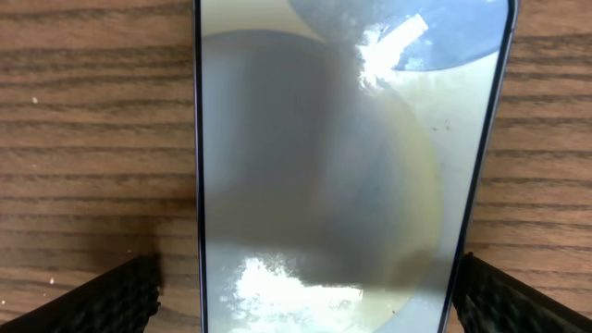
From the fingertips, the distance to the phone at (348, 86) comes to 59 millimetres.
